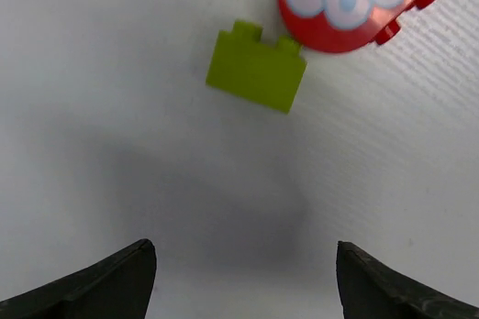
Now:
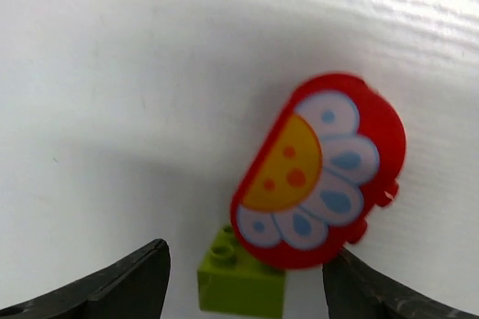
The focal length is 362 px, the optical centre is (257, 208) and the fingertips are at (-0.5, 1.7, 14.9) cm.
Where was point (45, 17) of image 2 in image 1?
out of view
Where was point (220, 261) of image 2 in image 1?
[245, 31]
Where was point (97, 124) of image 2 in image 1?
out of view
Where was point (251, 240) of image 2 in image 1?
[291, 3]
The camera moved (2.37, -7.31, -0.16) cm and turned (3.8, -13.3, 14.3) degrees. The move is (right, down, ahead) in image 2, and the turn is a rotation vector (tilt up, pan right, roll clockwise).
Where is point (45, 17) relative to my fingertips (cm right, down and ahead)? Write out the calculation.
Same point in image 1: out of view, so can't triangulate
Depth ≈ 13.1 cm
Right of the camera ≈ -7.8 cm
Down from the camera ≈ -7.0 cm
Offset = (right, down, depth) − fingertips = (-7.8, -7.0, 13.1) − (-0.5, 1.7, 14.9) = (-7.3, -8.7, -1.8) cm
Would closing now pinch that exact spot? no
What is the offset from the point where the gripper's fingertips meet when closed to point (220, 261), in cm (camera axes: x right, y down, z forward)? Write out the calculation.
Same point in image 1: (245, 31)
Lens distortion: small
With the camera's turn undone = (245, 31) rotated by (-3.8, 13.3, -14.3) degrees = (288, 57)
Parallax in y = 57 − 261 = -204 px
Pixels from centre = 57 − 208 = -151 px
Depth = (focal length × move down − pixels from centre × move ahead) / parallax = (362 × (-7.31) − (-151) × (-0.16)) / (-204) = (-2646.22 − 24.16) / (-204) = -2670.38 / (-204) = 13.1 cm
Right of the camera = (x − centre x) × depth / focal length = (220 − 257) × 13.1 / 362 = -1.3 cm
Down from the camera = (y − centre y) × depth / focal length = (261 − 208) × 13.1 / 362 = 1.9 cm
Offset = (right, down, depth) − fingertips = (-1.3, 1.9, 13.1) − (-0.5, 1.7, 14.9) = (-0.8, 0.2, -1.8) cm
Would closing now pinch that exact spot? maybe
